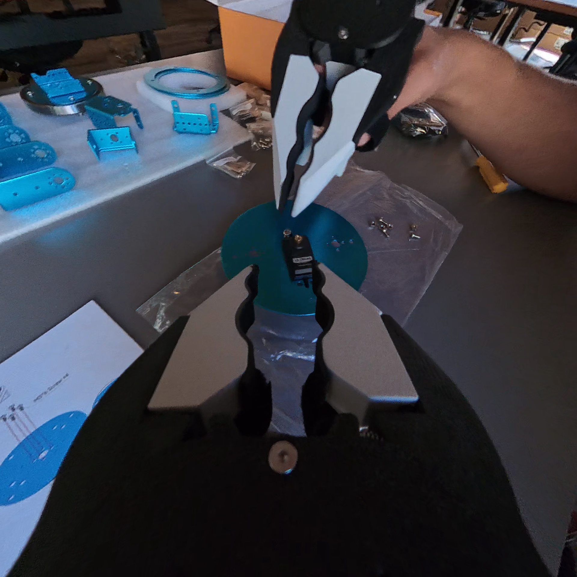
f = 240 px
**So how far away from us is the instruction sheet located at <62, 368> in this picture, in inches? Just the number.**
7

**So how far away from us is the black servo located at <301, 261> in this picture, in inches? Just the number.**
7

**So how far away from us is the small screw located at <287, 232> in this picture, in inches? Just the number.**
8

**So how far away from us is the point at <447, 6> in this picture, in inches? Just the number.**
141

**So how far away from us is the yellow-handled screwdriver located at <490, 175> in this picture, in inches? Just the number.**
13

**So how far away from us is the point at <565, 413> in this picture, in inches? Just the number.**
7

